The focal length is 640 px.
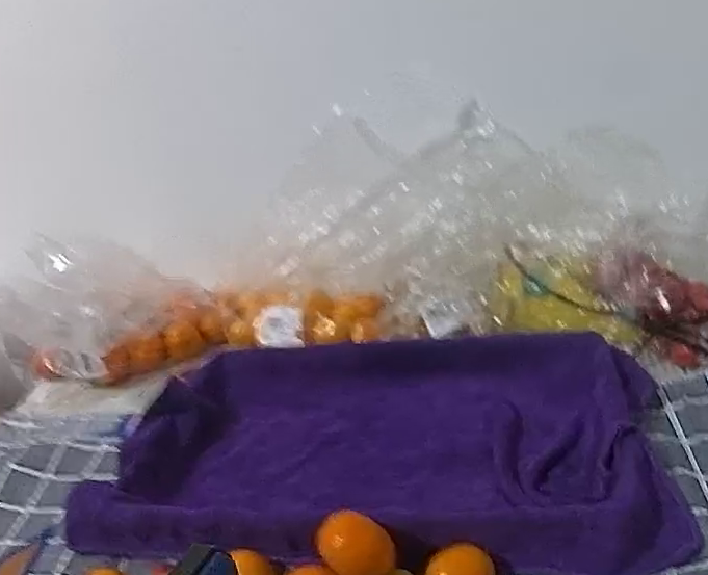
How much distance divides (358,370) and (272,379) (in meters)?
0.07

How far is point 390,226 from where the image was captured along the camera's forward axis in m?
0.59

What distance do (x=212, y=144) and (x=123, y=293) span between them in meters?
0.19

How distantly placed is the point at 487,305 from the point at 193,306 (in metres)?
0.32

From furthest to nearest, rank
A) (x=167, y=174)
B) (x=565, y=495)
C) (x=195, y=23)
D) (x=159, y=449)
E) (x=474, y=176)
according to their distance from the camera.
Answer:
(x=167, y=174)
(x=195, y=23)
(x=474, y=176)
(x=159, y=449)
(x=565, y=495)

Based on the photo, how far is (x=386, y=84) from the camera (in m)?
0.60

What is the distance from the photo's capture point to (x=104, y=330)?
21.53 inches

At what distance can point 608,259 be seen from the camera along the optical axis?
486 millimetres

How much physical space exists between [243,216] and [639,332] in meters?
0.41

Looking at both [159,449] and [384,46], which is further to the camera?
[384,46]

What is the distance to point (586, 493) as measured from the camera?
0.34 m

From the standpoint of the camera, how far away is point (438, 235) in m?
0.57

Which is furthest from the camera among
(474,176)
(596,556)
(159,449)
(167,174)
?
(167,174)

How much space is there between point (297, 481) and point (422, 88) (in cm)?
38.0

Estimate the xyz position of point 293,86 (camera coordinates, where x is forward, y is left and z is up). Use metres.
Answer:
(0.621, 0.067, 0.199)

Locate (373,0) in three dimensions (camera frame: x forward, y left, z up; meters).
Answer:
(0.576, -0.006, 0.275)

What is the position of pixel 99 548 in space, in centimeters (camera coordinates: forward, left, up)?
(37.8, 17.7, -16.1)

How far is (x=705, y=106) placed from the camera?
0.54 meters

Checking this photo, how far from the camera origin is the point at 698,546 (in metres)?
0.28

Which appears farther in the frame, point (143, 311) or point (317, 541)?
point (143, 311)

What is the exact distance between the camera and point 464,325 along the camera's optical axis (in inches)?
20.94

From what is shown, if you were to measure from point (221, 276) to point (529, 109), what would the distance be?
369 mm

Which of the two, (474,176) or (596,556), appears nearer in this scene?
(596,556)
